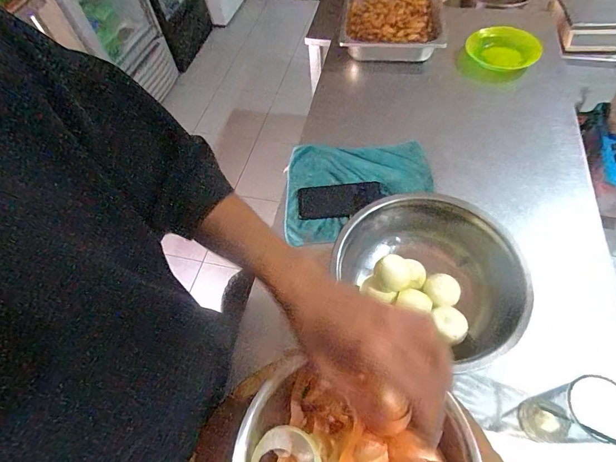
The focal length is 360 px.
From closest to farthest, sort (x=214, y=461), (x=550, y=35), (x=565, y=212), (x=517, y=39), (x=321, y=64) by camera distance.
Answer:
(x=214, y=461) → (x=565, y=212) → (x=517, y=39) → (x=550, y=35) → (x=321, y=64)

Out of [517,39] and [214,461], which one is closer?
[214,461]

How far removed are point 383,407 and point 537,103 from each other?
2.688ft

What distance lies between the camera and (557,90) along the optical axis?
2.825 feet

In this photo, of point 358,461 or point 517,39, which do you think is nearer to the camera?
point 358,461

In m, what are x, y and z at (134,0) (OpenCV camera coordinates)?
(-0.981, -1.305, 2.025)

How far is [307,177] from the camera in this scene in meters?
0.76

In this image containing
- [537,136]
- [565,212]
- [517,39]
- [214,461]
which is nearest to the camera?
[214,461]

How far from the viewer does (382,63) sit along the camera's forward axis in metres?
0.94

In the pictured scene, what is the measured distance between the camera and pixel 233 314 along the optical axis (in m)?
0.48

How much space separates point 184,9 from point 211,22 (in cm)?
25.4

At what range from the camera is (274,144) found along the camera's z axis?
6.917 feet

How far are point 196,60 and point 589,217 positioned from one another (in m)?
2.60

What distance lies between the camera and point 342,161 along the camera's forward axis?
778mm

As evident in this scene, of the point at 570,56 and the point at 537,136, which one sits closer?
the point at 537,136

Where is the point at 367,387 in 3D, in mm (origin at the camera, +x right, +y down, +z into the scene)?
(49, 128, 292)

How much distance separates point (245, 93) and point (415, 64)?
1.88m

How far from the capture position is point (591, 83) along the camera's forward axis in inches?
57.96

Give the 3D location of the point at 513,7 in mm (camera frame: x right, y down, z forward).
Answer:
(605, -659, 1057)

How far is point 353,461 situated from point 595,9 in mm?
1781

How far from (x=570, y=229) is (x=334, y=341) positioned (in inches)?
22.84

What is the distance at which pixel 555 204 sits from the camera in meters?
0.68

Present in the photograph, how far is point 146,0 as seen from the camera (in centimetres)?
206.5
